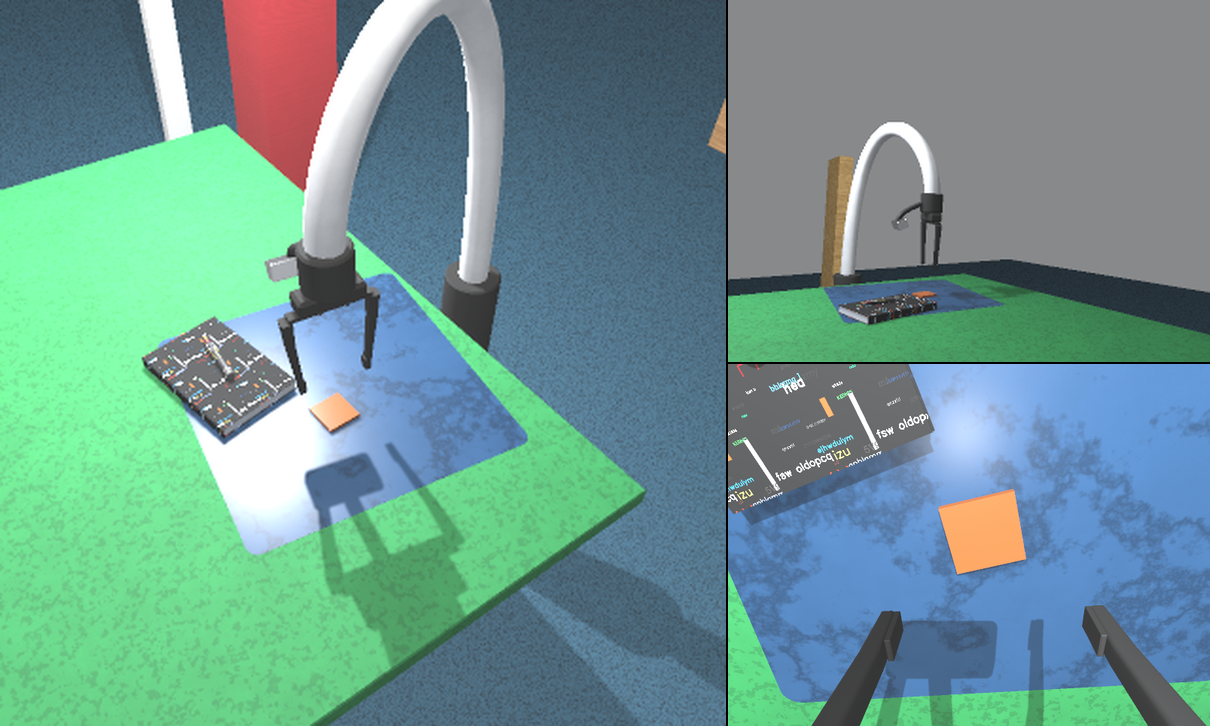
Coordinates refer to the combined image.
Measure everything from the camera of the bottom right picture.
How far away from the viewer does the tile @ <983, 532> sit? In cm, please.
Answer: About 19.5 cm from the camera.
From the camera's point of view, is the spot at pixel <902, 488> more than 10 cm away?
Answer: yep
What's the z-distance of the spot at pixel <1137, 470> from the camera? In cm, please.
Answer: Estimated at 18.7 cm.
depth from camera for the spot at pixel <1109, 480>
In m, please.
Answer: The camera is 0.189 m from the spot at pixel <1109, 480>.
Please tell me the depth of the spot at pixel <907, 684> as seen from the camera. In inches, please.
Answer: Roughly 10.2 in.
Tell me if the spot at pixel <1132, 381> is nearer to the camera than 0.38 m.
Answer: yep
